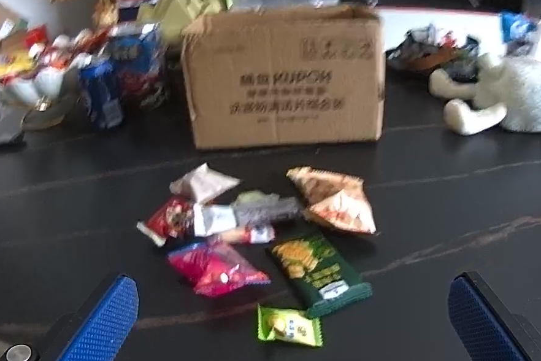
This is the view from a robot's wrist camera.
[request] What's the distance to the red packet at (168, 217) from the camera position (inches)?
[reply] 13.5 inches
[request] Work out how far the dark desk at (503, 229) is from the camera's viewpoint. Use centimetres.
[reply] 32.6 centimetres
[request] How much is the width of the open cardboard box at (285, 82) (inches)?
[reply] 9.2 inches
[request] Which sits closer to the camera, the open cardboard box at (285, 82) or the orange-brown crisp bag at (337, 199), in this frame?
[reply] The orange-brown crisp bag
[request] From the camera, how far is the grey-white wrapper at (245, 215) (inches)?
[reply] 13.1 inches
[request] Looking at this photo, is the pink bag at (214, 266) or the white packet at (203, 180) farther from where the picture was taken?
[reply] The white packet
